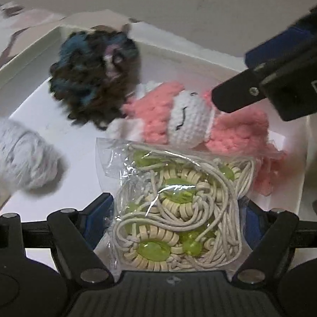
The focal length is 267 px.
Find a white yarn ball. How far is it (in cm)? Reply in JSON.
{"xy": [20, 154], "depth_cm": 16.7}
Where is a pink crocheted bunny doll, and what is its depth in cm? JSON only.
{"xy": [191, 115], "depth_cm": 19.5}
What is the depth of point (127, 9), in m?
0.416
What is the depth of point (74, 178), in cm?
20.2
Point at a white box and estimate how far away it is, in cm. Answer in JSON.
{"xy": [38, 44], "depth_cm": 24.7}
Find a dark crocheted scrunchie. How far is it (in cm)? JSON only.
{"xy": [97, 76], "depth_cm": 21.3}
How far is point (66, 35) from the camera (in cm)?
26.9
